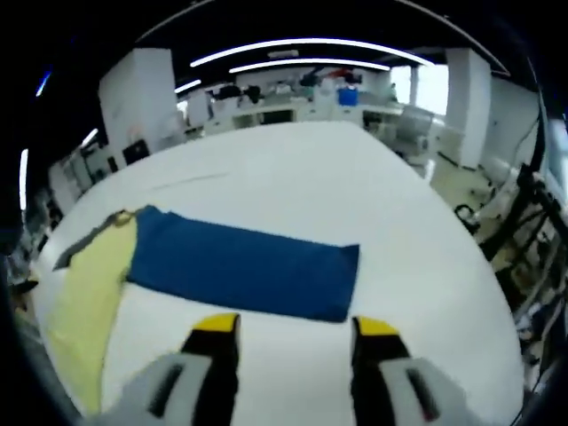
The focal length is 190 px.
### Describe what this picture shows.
A wide-angle view shows two yellow-tipped gripper fingers over a white table with blue and pale yellow cloth on it, in a room with desks and bright ceiling lights.

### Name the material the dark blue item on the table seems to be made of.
Fabric

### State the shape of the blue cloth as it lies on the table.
It is roughly a long rectangle.

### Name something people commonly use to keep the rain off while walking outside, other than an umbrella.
A raincoat

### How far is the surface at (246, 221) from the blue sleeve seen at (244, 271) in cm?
Approximately 9.1 cm

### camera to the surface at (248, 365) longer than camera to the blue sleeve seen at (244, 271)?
Nope

